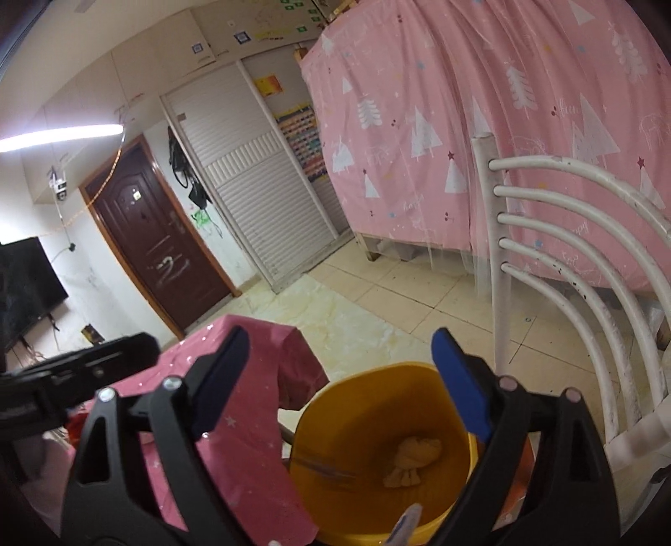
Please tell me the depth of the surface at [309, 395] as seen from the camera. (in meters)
The depth is 0.532 m.
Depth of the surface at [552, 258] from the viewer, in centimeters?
Around 20.3 cm.
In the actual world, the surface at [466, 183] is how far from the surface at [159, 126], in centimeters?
Around 271.2 cm, point to point.
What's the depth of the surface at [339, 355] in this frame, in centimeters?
Around 127.0 cm.
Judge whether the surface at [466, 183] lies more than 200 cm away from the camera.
no
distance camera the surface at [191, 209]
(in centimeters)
About 223.1 cm from the camera.
